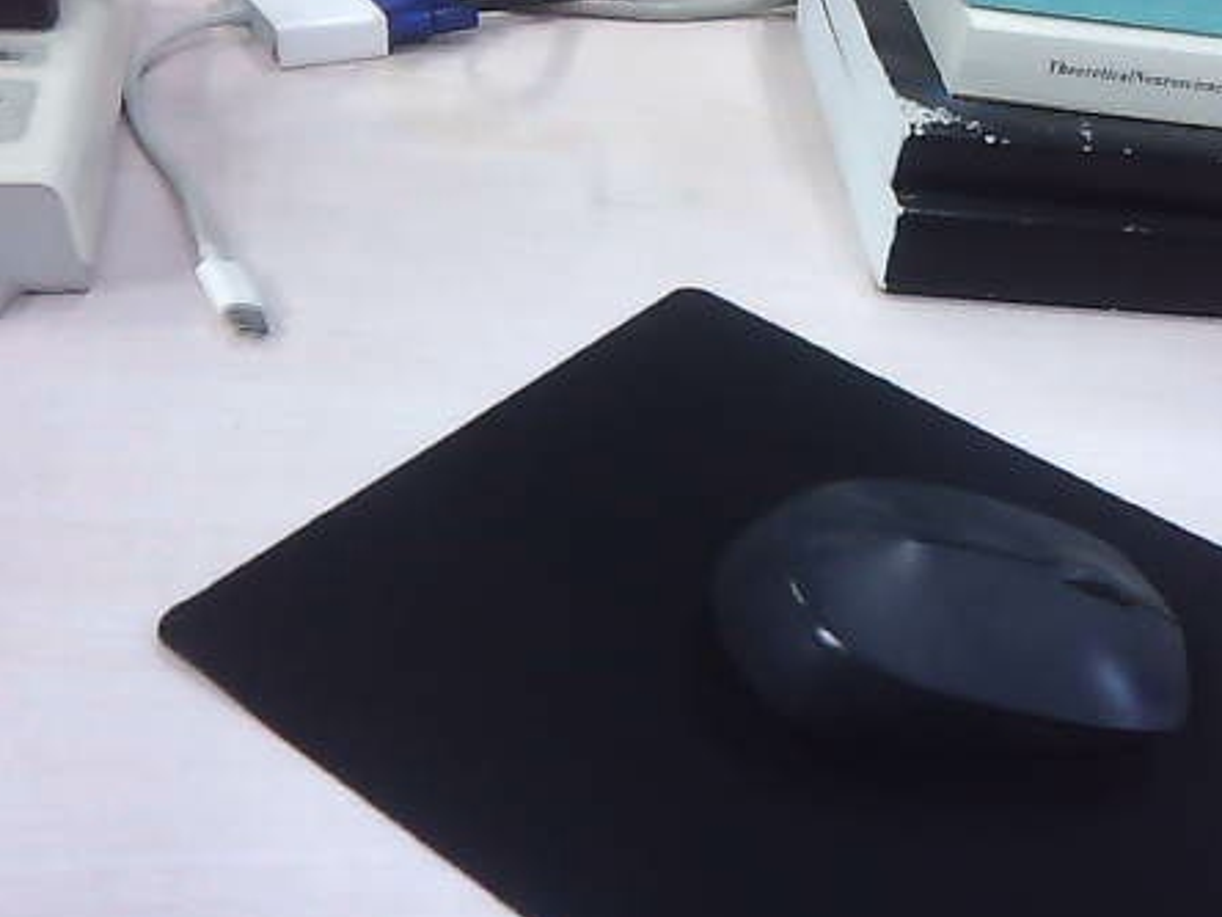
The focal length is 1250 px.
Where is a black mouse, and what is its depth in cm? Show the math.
Location: (906, 612)
Endpoints: (714, 609), (1173, 617)
Size in pixels = √((1173 − 714)² + (617 − 609)²) = 459 px
Physical size ≈ 9.3 cm
Distance = focal length × physical size ÷ size in pixels = 1250 × 9.3 ÷ 459 = 25.3 cm
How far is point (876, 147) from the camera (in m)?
0.388
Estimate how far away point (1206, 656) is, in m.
0.283
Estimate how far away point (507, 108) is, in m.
0.433
